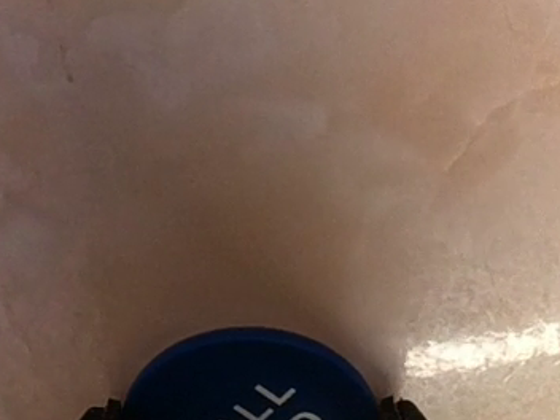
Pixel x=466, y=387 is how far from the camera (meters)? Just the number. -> 0.101
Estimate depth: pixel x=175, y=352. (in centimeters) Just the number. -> 9.1
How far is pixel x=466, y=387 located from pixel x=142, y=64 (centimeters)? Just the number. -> 8.2
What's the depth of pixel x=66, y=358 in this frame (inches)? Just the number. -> 3.8
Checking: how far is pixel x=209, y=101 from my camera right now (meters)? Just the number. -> 0.083
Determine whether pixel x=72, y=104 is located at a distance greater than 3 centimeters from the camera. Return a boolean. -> true
